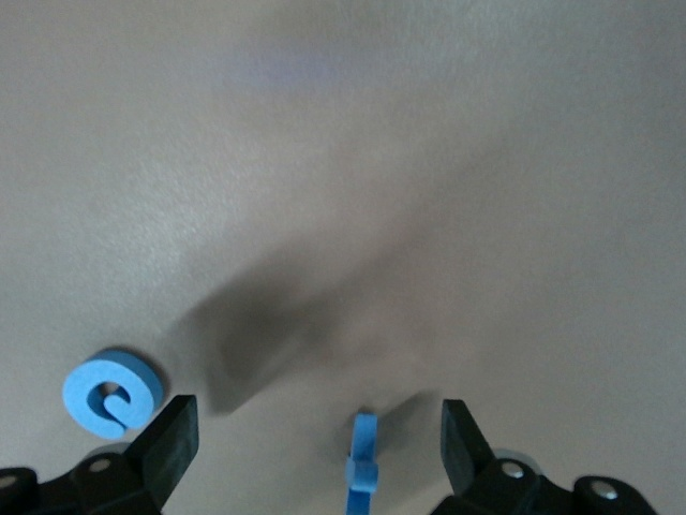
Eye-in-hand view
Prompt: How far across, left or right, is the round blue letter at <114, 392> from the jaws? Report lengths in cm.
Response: I'd say 7.5 cm to the left.

